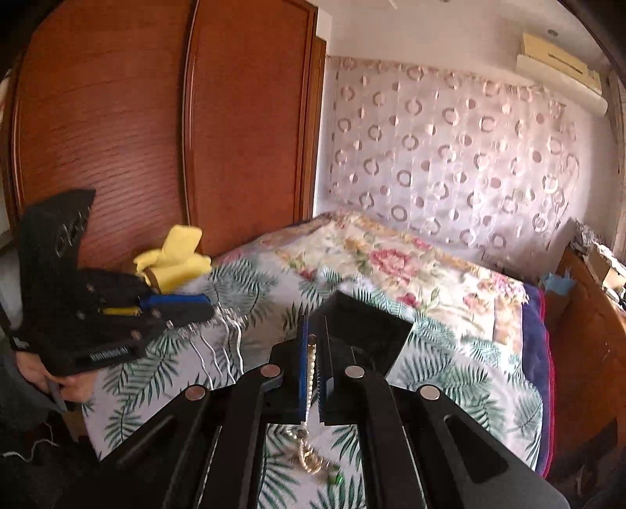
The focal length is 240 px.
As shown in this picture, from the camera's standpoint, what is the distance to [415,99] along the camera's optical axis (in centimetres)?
150.5

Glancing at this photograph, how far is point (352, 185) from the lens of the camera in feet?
7.192

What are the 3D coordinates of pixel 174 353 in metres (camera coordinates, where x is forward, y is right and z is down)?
(0.300, -0.205, 0.133)

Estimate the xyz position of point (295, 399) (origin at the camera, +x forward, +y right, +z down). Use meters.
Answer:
(0.070, -0.005, 0.044)

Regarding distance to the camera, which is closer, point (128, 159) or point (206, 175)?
point (128, 159)

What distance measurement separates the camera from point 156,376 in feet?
0.856

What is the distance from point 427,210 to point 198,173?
5.802 ft

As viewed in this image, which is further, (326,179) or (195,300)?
(326,179)

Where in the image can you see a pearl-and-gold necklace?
[310,376]

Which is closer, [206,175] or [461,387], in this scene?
[461,387]

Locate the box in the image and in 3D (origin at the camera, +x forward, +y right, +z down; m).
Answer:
[363, 329], at (0.354, 0.079, 0.099)

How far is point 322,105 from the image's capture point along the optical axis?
6.516 ft

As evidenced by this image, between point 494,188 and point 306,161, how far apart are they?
1.467 meters

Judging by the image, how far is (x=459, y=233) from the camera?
5.770ft

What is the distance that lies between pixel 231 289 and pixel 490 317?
39.06 inches

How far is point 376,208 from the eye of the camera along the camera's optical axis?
214.4 centimetres

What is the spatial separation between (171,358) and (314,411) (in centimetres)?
21.6

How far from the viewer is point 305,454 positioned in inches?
7.85

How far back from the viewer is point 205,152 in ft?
2.739
